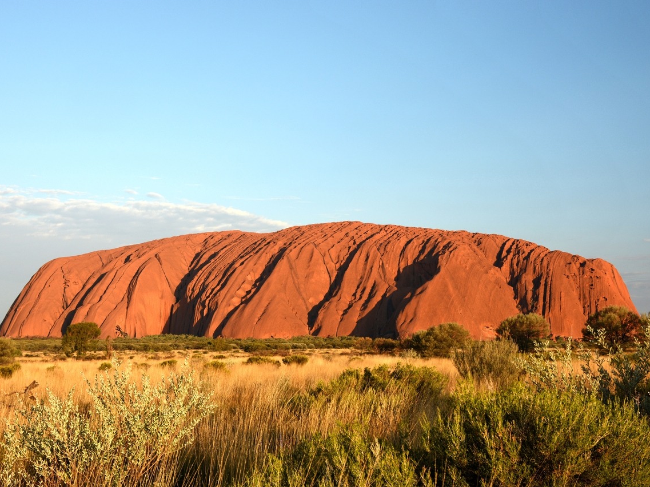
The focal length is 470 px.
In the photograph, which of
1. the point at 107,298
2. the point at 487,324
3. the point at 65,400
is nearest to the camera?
the point at 65,400

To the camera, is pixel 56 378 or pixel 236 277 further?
pixel 236 277

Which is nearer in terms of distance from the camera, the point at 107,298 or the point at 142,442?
the point at 142,442

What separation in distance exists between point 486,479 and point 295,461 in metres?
1.34

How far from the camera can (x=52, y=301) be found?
77.0m

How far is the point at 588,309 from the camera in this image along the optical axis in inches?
2565

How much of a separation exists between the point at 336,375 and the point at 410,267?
2411 inches

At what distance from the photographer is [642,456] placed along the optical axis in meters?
3.23

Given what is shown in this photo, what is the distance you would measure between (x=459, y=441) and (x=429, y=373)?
22.9ft

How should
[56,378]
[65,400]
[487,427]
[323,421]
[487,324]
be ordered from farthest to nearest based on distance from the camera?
[487,324], [56,378], [323,421], [65,400], [487,427]

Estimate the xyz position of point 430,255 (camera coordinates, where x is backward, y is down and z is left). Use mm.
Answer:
(-70853, 1872, -16118)

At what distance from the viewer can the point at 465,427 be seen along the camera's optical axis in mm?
3533

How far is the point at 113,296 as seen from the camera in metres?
74.2

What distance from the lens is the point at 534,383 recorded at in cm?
537

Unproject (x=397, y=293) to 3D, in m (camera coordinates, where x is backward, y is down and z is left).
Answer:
(-66.66, 7.15, -10.40)

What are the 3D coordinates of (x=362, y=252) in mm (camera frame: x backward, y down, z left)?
(-74325, 1502, -5937)

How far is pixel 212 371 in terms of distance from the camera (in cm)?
1238

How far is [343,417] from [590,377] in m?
3.53

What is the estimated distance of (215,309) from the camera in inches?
2711

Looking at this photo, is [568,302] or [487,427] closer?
[487,427]

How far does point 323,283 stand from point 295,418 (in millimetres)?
66948

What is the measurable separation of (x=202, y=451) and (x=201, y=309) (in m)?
69.6

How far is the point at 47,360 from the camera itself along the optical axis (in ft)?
86.0
